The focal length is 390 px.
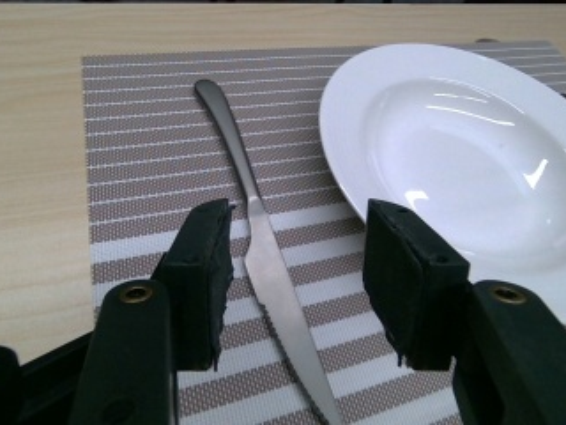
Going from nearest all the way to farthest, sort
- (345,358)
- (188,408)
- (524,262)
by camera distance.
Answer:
(188,408) < (345,358) < (524,262)

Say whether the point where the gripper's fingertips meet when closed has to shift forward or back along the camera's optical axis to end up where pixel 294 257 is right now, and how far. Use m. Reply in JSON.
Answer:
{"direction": "forward", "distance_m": 0.100}

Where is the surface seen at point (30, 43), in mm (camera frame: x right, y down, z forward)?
(-178, -119, 262)

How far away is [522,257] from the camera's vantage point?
230 millimetres

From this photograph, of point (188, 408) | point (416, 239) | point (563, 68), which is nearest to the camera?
point (416, 239)

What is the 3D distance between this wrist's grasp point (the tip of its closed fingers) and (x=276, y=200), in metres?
0.119

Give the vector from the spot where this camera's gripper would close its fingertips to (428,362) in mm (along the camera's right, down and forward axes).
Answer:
(24, 22, -36)

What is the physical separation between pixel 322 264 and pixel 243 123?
11.2 cm

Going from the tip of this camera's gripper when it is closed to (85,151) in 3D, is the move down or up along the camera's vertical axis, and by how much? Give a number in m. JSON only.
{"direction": "up", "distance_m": 0.044}

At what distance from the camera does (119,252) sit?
19.4 centimetres

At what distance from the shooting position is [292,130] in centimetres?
26.6

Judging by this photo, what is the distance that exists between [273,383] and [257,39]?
0.261m

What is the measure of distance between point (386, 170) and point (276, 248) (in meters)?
0.093

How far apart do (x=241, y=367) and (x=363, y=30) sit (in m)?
0.310

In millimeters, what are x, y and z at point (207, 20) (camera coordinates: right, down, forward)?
(-63, -160, 316)

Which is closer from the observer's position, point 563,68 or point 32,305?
point 32,305

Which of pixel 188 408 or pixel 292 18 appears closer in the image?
pixel 188 408

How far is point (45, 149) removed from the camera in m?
0.218

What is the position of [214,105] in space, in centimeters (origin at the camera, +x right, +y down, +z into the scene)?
(-4.6, -7.2, 25.7)

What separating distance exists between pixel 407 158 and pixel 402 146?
1.0cm

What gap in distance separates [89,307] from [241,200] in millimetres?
98

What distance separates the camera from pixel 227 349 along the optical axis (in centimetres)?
18.0

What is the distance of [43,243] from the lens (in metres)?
0.188

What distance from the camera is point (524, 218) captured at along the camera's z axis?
0.255 m

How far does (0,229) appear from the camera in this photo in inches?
7.38

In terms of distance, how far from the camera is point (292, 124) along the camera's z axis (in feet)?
0.882
